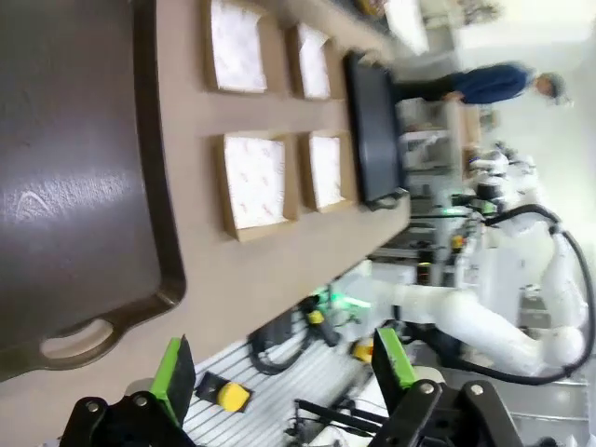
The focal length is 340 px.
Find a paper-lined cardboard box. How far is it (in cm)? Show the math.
Location: (323, 169)
Edges: (323, 130), (331, 211)
Span in the image = sqrt((331 - 323)^2 + (211 - 130)^2) = 81 px
Real span ≈ 15.6 cm
Depth = focal length * real span / span in the image = 340 * 15.6 / 81 = 65.5 cm
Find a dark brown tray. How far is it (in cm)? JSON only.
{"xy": [89, 251], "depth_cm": 30.5}
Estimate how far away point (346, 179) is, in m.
0.718
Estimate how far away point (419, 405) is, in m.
0.084
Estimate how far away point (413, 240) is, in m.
2.583
